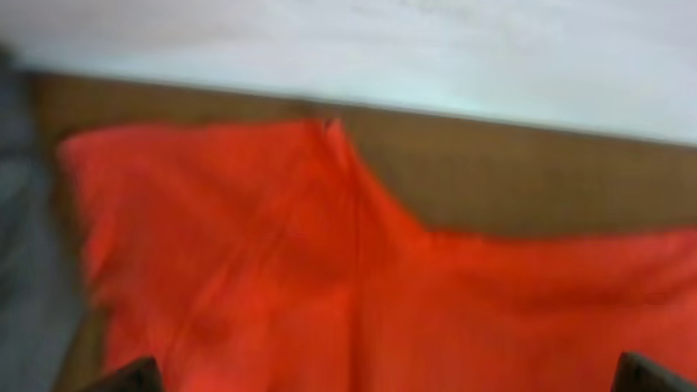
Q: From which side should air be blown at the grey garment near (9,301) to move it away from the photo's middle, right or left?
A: Right.
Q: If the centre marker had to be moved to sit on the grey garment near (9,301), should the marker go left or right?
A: Left.
